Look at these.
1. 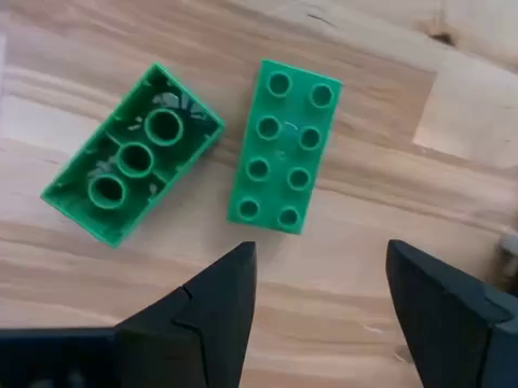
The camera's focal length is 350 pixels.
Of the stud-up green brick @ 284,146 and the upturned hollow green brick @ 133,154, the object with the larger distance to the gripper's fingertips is the upturned hollow green brick.
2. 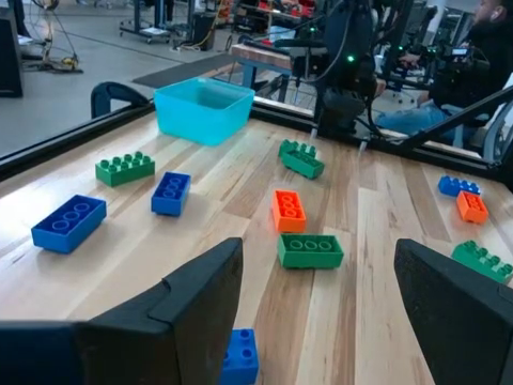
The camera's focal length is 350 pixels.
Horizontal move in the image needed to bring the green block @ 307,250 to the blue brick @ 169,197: left.
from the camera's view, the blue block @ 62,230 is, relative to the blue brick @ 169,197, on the left.
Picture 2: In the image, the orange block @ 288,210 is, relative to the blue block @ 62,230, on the right.
